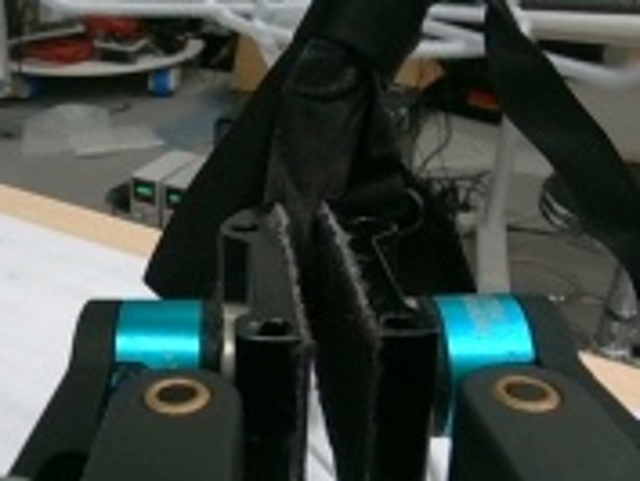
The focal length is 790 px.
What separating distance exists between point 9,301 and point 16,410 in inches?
4.00

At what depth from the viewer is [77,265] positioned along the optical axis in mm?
495

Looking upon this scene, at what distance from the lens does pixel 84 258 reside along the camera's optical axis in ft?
1.647

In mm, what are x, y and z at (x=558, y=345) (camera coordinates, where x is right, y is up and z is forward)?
(25, -11, 87)

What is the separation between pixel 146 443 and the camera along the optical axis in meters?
0.063

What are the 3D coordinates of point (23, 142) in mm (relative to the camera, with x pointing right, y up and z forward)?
(-958, 315, 2435)

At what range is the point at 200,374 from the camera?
0.073 meters

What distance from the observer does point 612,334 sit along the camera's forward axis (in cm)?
138.6

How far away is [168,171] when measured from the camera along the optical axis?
195.2 cm

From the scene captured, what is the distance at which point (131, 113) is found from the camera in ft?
9.098

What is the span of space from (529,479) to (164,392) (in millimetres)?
32

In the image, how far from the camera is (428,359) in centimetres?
8.3

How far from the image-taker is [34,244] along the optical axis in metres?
0.512

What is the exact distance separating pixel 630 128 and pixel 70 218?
5.221 ft

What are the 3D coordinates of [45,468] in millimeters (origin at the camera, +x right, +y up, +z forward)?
(-26, -21, 71)

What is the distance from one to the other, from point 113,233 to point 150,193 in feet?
4.453
